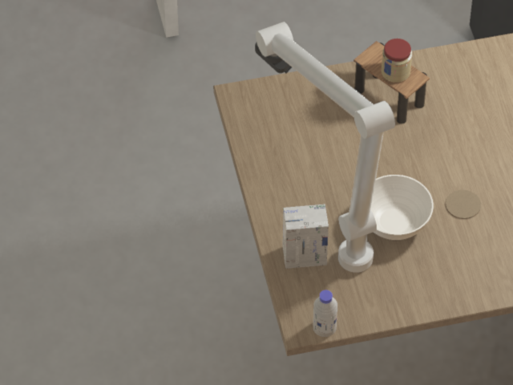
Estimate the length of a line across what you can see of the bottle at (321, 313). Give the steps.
True size ~ 5.5 cm
Edge pixels: (313, 313), (336, 314)
Size in the image = sqrt((336 - 313)**2 + (314 - 313)**2) = 23 px
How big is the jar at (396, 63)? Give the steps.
True size ~ 11.0 cm
Edge pixels: (396, 38), (396, 82)
Size in the image = 82 - 38 = 44 px
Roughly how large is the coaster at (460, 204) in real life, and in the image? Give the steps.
True size ~ 8.6 cm
Edge pixels: (446, 204), (480, 204)
Size in the image = 480 - 446 = 34 px
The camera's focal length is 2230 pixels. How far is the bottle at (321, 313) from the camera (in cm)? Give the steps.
Depth = focal length * true size / size in the image = 2230 * 5.5 / 23 = 533.3 cm
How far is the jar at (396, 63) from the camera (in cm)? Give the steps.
Depth = focal length * true size / size in the image = 2230 * 11.0 / 44 = 557.5 cm
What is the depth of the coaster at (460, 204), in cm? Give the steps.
Depth = focal length * true size / size in the image = 2230 * 8.6 / 34 = 564.1 cm
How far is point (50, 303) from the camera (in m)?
6.214
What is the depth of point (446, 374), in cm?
607.4
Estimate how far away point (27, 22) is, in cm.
683.6
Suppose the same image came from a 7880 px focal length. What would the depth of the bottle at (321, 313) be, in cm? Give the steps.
Depth = focal length * true size / size in the image = 7880 * 5.5 / 23 = 1884.3 cm
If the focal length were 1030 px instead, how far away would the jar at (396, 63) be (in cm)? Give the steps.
Depth = focal length * true size / size in the image = 1030 * 11.0 / 44 = 257.5 cm
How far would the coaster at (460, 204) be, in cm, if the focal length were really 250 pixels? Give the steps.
Depth = focal length * true size / size in the image = 250 * 8.6 / 34 = 63.2 cm
